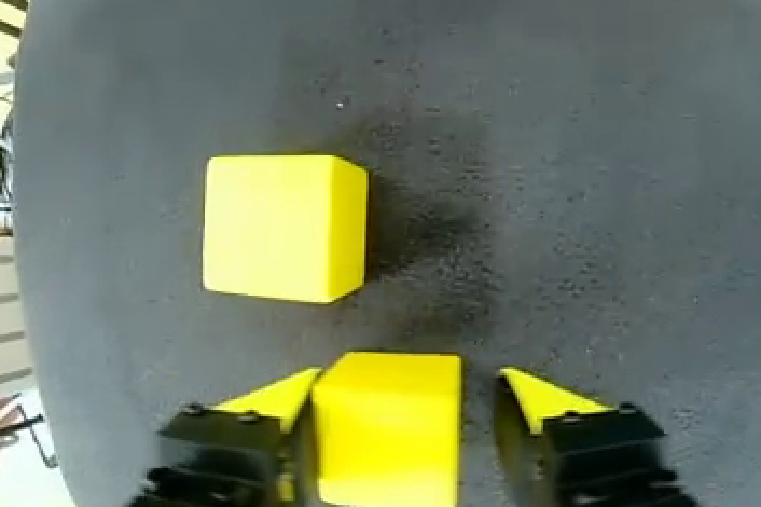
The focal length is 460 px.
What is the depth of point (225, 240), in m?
0.088
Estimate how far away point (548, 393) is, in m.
0.087
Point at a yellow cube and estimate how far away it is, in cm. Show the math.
Position in the image: (281, 214)
Opposite edges: (282, 299), (287, 157)
Span in the image = √((287 − 282)² + (299 − 157)²) = 142 px
Actual span ≈ 2.8 cm
Distance from the camera = focal length × actual span / span in the image = 460 × 2.8 / 142 = 9.1 cm
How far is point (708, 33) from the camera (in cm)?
10.6
